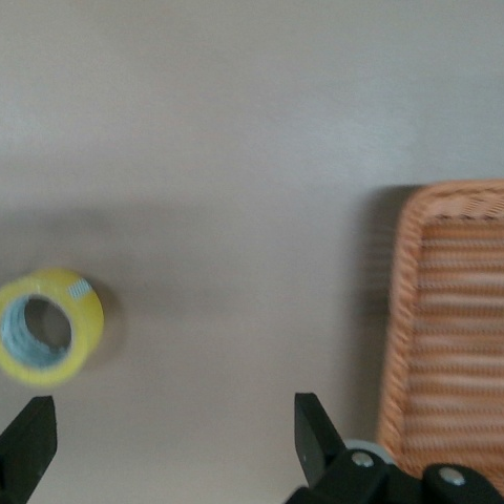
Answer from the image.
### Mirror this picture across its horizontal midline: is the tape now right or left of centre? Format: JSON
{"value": "left"}

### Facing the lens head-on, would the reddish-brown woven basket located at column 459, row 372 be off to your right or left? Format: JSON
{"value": "left"}

